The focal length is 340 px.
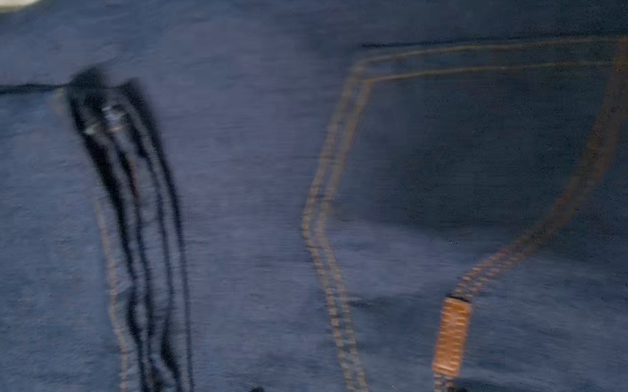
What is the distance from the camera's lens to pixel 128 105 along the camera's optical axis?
0.531 feet

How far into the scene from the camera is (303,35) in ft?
0.42

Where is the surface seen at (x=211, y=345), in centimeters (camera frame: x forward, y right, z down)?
(18.3, -5.1, 7.3)

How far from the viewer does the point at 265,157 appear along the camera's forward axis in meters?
0.15

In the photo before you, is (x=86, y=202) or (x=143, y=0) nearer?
(x=143, y=0)

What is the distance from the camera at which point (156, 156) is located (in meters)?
0.17

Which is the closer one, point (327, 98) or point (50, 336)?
point (327, 98)

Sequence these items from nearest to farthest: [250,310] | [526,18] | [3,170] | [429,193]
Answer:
1. [526,18]
2. [429,193]
3. [250,310]
4. [3,170]

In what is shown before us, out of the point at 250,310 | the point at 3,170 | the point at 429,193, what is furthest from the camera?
the point at 3,170

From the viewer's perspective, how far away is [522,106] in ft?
0.36

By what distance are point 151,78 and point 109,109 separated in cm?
2.2

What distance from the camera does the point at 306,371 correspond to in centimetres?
16.0

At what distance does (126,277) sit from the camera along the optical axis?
17.9 centimetres

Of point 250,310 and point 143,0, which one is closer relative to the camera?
point 143,0

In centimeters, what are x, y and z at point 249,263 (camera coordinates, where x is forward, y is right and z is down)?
(16.8, -3.0, 3.1)

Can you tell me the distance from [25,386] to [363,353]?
0.21 m

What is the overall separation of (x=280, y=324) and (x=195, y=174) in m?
0.08

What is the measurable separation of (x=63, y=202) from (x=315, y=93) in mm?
151

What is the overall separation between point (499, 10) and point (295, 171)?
91 millimetres

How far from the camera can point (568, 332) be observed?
115 millimetres

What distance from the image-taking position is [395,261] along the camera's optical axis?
142 mm

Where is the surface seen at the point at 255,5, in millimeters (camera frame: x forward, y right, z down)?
(132, -20, -65)
